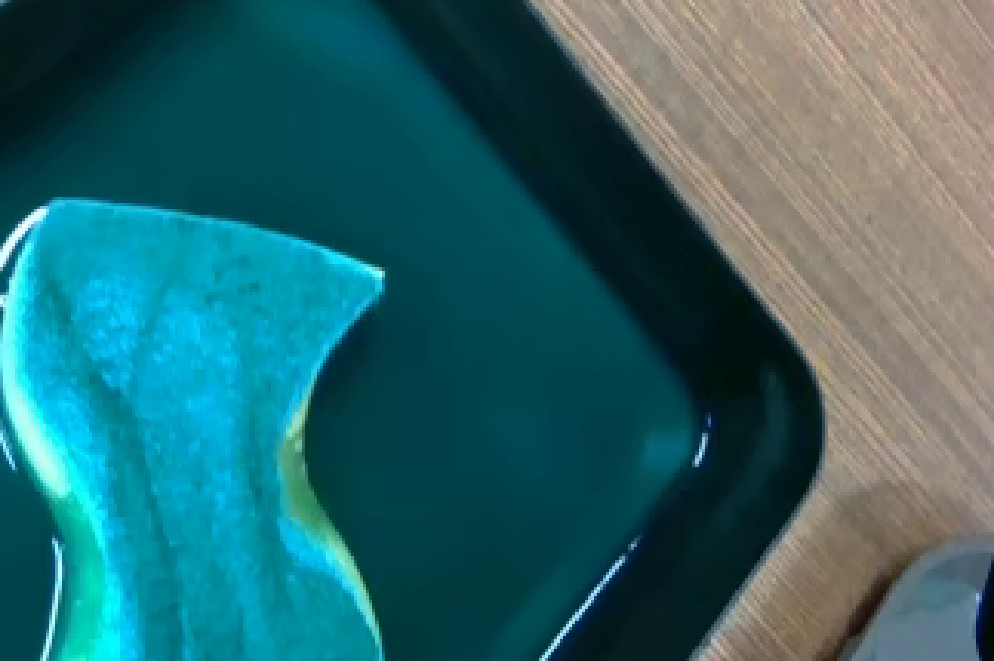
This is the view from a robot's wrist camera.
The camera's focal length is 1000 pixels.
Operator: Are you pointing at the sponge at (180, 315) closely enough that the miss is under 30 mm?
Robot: No.
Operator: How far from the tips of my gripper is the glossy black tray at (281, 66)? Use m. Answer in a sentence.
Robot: The glossy black tray at (281, 66) lies roughly 0.162 m from the fingertips.
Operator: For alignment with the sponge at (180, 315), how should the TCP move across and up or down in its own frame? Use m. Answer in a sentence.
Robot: Aligning the claw with the sponge at (180, 315) in the gripper frame takes 0.055 m left and 0.021 m down.
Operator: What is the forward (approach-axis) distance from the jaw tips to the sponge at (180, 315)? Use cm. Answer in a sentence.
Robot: Depth-wise, along the approach, the sponge at (180, 315) lies in front of the fingers by 8.6 cm.
